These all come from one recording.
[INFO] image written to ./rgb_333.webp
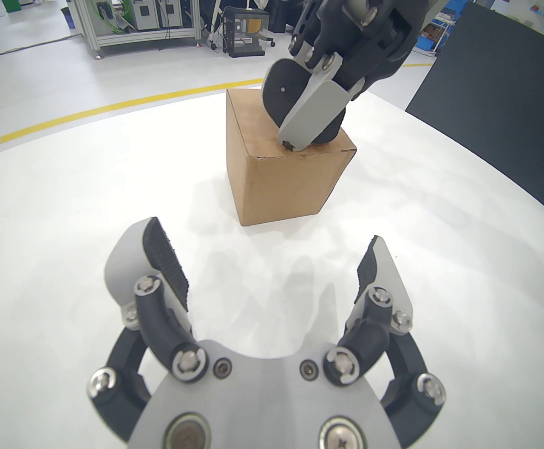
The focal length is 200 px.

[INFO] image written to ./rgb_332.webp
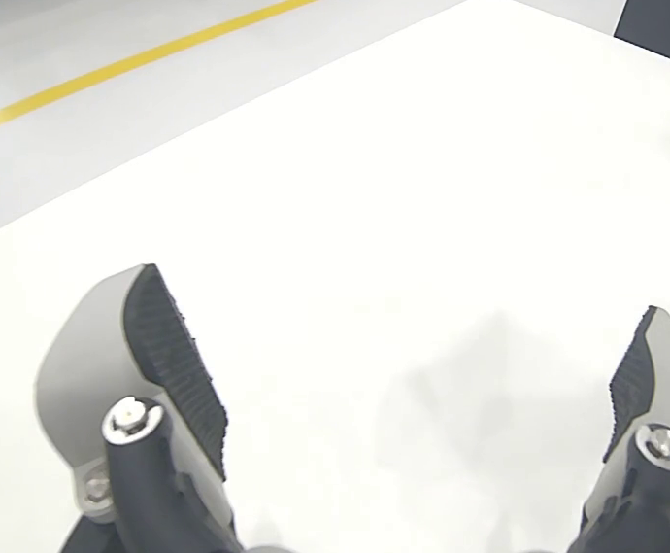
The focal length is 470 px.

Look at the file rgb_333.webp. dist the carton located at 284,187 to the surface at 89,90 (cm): 225.8
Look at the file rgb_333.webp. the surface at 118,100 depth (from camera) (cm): 148.3
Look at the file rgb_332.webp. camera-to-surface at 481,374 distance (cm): 27.6
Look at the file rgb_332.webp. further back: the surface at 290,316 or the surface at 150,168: surface at 150,168
